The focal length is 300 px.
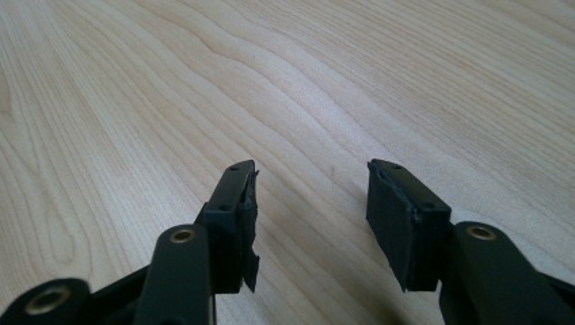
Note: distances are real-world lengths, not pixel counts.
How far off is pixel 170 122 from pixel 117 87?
44mm

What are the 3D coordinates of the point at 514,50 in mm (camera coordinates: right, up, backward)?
(104, 51, -134)

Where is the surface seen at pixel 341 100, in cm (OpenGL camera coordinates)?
(2.5, 2.9, -13.7)

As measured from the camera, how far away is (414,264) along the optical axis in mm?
70

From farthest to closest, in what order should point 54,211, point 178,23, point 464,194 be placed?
1. point 178,23
2. point 54,211
3. point 464,194

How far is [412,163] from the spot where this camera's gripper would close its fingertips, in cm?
4.4

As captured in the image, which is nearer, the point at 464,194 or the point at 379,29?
the point at 464,194

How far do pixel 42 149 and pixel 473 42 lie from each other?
8.74 inches

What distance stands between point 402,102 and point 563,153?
0.06 m

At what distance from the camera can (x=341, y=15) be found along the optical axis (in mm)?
156

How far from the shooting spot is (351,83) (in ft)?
0.46

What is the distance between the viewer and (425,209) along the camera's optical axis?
2.60 inches

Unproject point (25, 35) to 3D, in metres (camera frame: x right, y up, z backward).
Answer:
(-0.174, 0.084, -0.195)

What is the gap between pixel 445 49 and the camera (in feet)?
0.46

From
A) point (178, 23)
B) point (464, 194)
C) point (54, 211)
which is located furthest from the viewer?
point (178, 23)

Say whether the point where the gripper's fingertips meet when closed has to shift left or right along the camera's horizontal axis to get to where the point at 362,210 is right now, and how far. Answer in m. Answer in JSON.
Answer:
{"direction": "right", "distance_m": 0.021}

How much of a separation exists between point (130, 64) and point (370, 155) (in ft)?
0.47

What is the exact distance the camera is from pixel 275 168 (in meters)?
0.13

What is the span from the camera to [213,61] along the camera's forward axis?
157 millimetres

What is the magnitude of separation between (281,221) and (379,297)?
4.5cm

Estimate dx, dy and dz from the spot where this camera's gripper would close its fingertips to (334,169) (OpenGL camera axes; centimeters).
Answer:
(1.1, 0.3, -1.2)

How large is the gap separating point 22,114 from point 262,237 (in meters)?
0.16

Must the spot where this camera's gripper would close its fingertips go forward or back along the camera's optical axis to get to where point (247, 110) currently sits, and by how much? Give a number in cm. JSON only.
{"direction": "forward", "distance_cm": 3.0}

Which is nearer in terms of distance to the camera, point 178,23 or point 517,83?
point 517,83

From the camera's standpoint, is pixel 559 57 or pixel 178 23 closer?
pixel 559 57

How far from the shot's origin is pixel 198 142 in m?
0.14

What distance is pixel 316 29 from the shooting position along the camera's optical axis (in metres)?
0.15
